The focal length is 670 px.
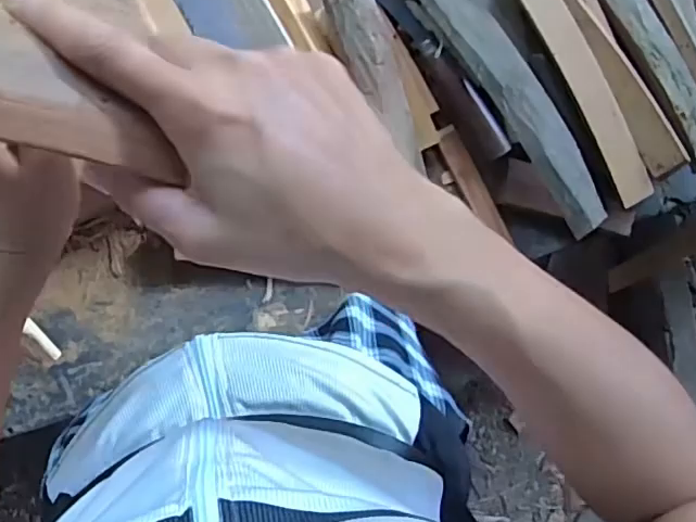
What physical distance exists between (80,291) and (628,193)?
59.5cm

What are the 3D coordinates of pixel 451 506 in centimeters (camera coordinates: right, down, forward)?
(7.5, 15.1, 41.2)

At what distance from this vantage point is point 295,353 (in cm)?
41.6

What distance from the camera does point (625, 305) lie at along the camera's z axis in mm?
1479

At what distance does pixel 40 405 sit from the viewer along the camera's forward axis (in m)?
0.626

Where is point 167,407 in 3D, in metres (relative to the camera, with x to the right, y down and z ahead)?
(-0.103, 0.084, 0.367)

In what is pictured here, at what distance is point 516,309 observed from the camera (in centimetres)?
25.2

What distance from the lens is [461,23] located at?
2.102 ft

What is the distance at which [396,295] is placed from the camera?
247 millimetres

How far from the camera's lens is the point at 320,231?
0.232 metres

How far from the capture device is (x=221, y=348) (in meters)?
0.405

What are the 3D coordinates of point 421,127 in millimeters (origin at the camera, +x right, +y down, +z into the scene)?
(81, -135, 682)

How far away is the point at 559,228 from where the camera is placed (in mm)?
744
